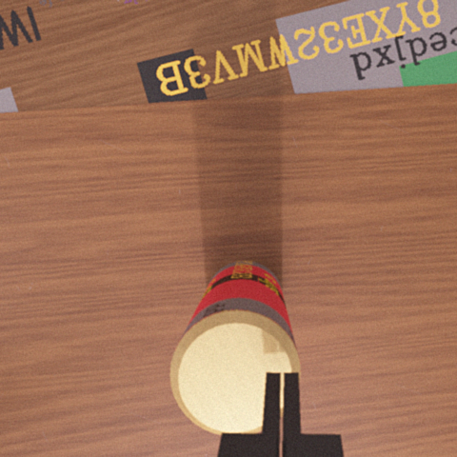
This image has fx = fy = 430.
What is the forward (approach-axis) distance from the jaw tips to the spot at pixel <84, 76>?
17.4 centimetres
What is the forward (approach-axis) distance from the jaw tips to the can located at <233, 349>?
1.8 centimetres
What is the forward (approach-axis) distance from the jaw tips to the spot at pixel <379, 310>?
14.9 centimetres
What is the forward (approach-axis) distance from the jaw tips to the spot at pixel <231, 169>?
16.5 centimetres
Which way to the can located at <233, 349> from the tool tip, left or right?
left
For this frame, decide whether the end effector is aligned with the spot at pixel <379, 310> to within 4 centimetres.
no
